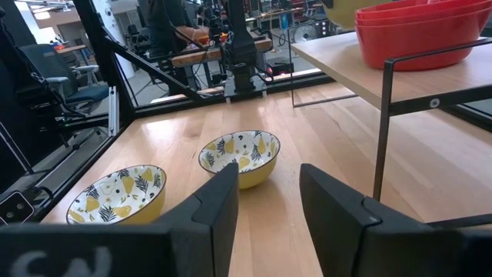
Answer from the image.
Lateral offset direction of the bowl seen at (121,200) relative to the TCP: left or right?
left
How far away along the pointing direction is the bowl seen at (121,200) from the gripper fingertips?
~21.4 centimetres
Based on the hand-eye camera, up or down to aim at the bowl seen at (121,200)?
down
